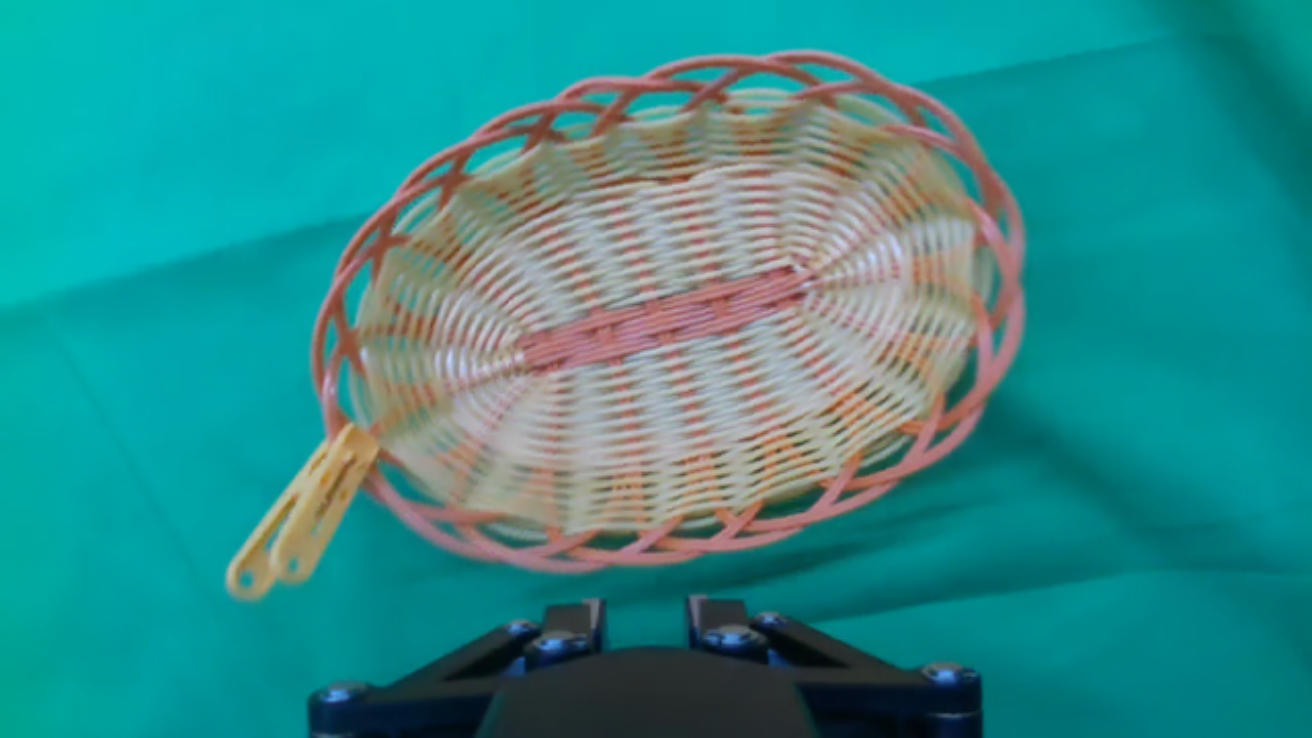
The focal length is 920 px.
How far do you reckon the small yellow-orange clamp at (302, 515) is from the oval wicker basket at (677, 308), in cm? Reply in plain English.
=> The Euclidean distance from the small yellow-orange clamp at (302, 515) to the oval wicker basket at (677, 308) measures 13.3cm.
Looking at this photo, is the oval wicker basket at (677, 308) or the small yellow-orange clamp at (302, 515) farther from where the picture was taken? Reply in plain English.
=> Out of the oval wicker basket at (677, 308) and the small yellow-orange clamp at (302, 515), the one further from the camera is the oval wicker basket.
What's the span of the small yellow-orange clamp at (302, 515) along its longest direction, in cm? Reply in plain English.
=> Based on the photo, the length of the small yellow-orange clamp at (302, 515) is estimated at 5.7cm.
